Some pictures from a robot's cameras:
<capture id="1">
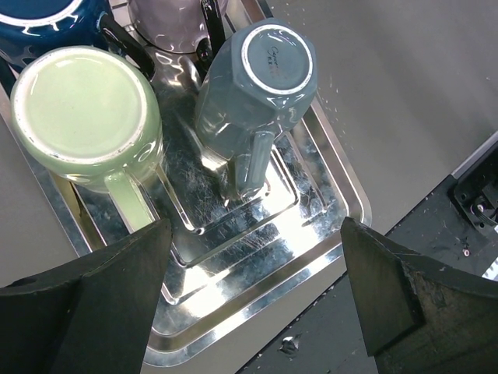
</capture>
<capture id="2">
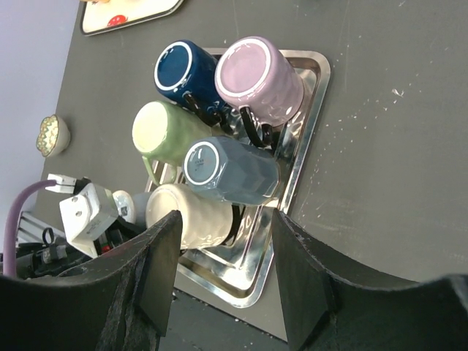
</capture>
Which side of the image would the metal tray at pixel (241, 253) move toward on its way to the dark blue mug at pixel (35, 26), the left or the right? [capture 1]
left
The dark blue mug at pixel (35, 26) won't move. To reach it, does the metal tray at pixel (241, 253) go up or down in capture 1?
up
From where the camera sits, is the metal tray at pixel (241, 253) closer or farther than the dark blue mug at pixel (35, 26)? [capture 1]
farther
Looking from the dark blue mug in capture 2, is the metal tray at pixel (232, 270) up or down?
down
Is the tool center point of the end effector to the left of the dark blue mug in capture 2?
No
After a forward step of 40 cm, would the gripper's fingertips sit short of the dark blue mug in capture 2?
No
